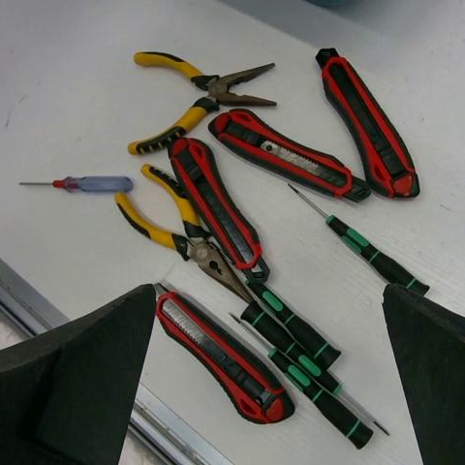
<question>Could you work out how far sideways the hand has to go to line up with the pliers at 216,86? No need to be exact.</question>
<answer>0.05 m left.</answer>
<question>Is the red-and-black utility knife at 390,174 left or right of the gripper, and by how much? No need to be exact.</question>
<answer>0.10 m right.</answer>
<question>The pliers at 216,86: how far in front of the fingers, along the direction the hand points? No need to be exact.</question>
<answer>0.27 m.</answer>
<question>how far do the fingers have to go forward to get to the red-and-black utility knife at 390,174
No need to be exact.</question>
<answer>0.16 m.</answer>
